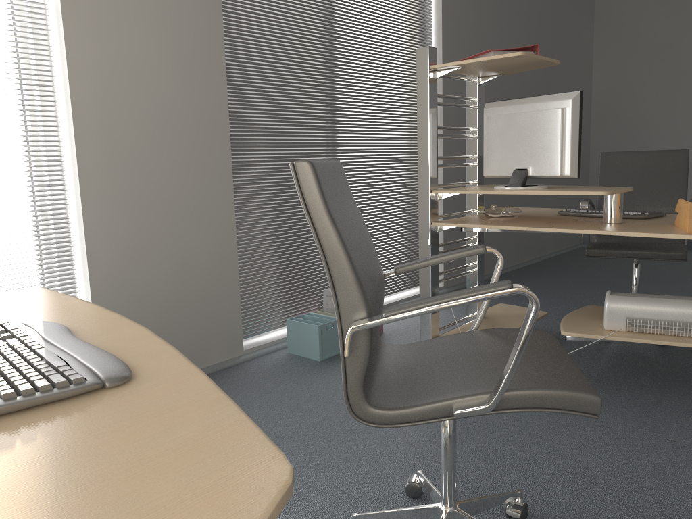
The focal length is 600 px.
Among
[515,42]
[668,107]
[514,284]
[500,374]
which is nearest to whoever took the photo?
[514,284]

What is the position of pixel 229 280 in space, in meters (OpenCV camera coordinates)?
(-0.61, 0.11, 3.13)

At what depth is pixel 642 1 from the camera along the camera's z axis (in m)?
6.27

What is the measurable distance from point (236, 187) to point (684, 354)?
249 cm

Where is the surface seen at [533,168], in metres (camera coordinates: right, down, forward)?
(0.86, -0.42, 2.74)

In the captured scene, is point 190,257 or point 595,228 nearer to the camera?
point 595,228

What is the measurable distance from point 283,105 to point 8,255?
1638mm

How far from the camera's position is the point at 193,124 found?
289cm

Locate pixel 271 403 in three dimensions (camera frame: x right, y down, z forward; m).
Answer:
(-0.33, 0.63, 2.65)

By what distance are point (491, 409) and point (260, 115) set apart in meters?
2.43

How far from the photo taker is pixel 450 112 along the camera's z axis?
4578 mm

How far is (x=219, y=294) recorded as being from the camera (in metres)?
3.09

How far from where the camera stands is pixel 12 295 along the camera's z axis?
1.52 metres

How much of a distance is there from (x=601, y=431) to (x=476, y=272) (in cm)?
126

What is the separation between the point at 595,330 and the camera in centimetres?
261

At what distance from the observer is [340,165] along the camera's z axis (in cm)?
166

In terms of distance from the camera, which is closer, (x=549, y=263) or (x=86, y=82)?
(x=86, y=82)

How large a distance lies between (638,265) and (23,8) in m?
3.31

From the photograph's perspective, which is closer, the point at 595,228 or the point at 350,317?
the point at 350,317

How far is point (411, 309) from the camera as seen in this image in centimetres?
124

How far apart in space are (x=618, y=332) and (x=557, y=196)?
13.0 feet

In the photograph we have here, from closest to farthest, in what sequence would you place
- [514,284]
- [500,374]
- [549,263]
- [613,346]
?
[514,284], [500,374], [613,346], [549,263]

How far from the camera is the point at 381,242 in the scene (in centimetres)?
418
